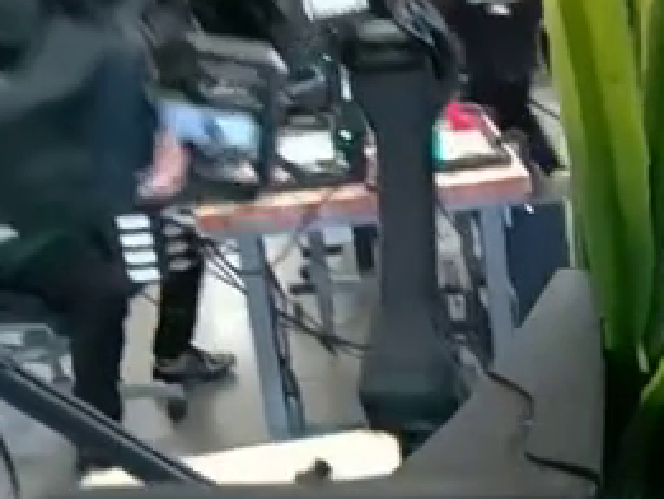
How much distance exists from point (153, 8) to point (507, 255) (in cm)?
191.4

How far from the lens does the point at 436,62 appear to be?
633 mm

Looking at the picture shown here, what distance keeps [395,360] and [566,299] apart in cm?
59.9

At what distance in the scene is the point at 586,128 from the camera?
75mm

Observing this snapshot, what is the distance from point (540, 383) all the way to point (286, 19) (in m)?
0.36

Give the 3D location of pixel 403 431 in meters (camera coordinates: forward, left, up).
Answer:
(0.682, -0.060, -0.146)

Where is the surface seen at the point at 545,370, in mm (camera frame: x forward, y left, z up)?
(73, -19, -11)

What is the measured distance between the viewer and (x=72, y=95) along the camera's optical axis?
31.6cm

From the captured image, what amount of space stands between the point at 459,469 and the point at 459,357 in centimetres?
63.8

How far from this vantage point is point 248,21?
405 millimetres

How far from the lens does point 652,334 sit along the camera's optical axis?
8.0 centimetres

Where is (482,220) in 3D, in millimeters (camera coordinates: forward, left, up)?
(2100, -388, 74)

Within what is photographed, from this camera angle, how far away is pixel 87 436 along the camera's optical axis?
0.70 m

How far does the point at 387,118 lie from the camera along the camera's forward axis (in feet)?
2.12

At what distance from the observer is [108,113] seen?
0.32 m

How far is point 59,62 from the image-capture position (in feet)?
1.05

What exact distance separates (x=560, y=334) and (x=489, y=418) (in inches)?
0.71
